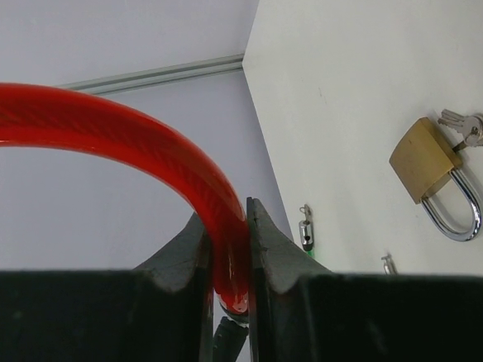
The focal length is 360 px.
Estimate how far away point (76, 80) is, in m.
0.797
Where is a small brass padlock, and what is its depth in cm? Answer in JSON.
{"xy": [426, 163], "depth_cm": 30.1}
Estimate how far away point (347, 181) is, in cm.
47.6
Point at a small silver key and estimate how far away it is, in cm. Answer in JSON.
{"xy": [472, 126], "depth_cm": 26.0}
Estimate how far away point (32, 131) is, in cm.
7.3
